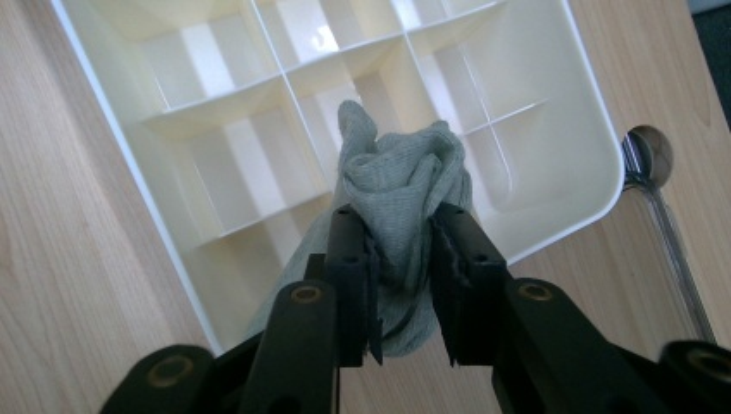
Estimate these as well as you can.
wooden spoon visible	no
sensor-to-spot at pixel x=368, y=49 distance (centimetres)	18.5
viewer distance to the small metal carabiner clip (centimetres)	not found
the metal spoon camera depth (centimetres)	28.1
